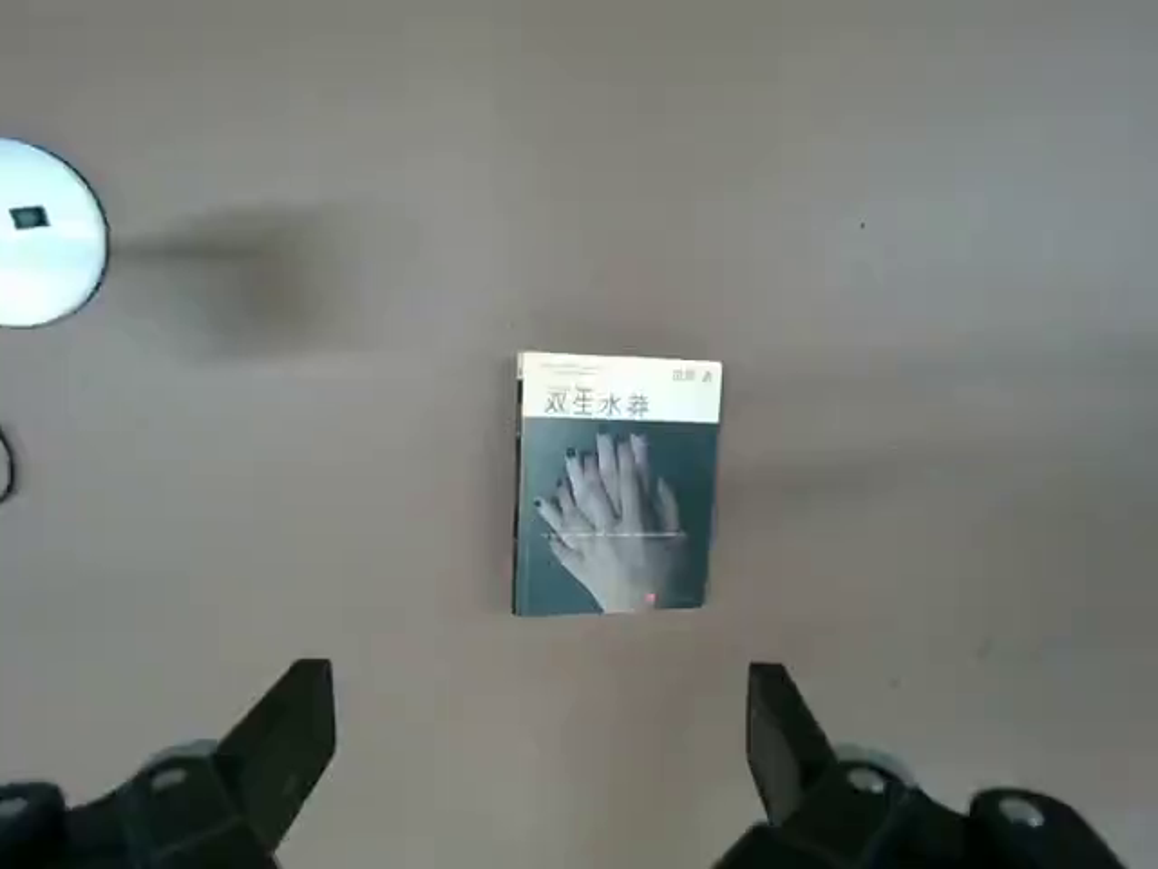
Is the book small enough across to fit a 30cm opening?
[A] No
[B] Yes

B

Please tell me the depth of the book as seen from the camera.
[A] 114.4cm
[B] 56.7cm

B

